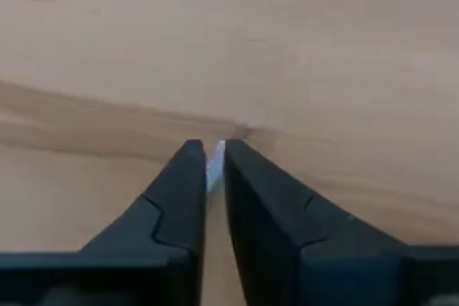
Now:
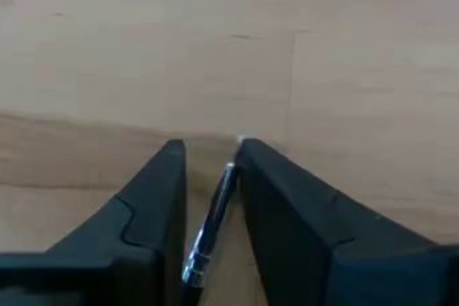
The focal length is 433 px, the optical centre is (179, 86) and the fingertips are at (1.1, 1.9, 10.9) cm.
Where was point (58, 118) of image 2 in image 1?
[93, 98]
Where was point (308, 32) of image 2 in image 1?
[309, 35]
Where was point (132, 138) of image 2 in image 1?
[153, 117]
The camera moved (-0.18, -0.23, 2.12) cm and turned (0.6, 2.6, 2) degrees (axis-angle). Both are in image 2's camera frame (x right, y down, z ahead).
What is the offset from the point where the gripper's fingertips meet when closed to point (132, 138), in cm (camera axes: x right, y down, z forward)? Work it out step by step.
Match in image 1: (153, 117)
Lens distortion: small
Without the rotation = (153, 117) rotated by (-0.6, -2.6, -2) degrees = (134, 123)
Disparity in y = 123 - 138 = -15 px
Pixels from centre = 123 - 86 = 37 px
Depth = (focal length * move down - pixels from centre * move ahead) / disparity = (433 * (-0.23) - 37 * 2.12) / (-15) = (-99.59 - 78.44) / (-15) = -178.03 / (-15) = 11.9 cm
Right of the camera = (x - centre x) * depth / focal length = (132 - 179) * 11.9 / 433 = -1.3 cm
Down from the camera = (y - centre y) * depth / focal length = (138 - 86) * 11.9 / 433 = 1.4 cm
Offset = (right, down, depth) - fingertips = (-1.3, 1.4, 11.9) - (1.1, 1.9, 10.9) = (-2.4, -0.5, 1.0) cm
Between the fingers? maybe
